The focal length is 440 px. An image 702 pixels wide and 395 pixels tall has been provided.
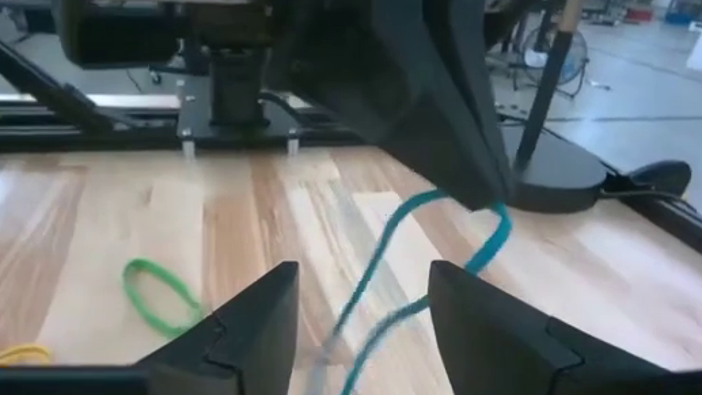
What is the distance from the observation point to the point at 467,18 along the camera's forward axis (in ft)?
0.453

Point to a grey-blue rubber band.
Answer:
(410, 281)

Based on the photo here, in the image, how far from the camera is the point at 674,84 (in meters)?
4.064

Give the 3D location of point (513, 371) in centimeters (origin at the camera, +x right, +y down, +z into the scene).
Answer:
(2.5, 2.7, 7.1)

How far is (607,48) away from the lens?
4.455 metres

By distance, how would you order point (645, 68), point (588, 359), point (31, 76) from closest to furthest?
1. point (588, 359)
2. point (31, 76)
3. point (645, 68)

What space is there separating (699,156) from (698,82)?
1603 millimetres

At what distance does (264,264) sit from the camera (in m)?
0.309

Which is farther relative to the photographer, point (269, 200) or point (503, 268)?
point (269, 200)

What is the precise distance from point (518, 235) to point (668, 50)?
5.050m

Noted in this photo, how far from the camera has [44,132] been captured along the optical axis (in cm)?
40.7

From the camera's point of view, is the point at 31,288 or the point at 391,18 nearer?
the point at 391,18

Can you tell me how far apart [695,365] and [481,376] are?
0.889 feet

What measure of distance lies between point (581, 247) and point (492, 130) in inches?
11.45

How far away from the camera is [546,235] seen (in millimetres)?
385

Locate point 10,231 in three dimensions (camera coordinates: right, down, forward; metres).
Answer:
(-0.248, 0.025, 0.304)

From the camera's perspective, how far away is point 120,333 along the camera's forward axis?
0.240 metres

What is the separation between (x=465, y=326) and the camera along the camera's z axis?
0.286 ft
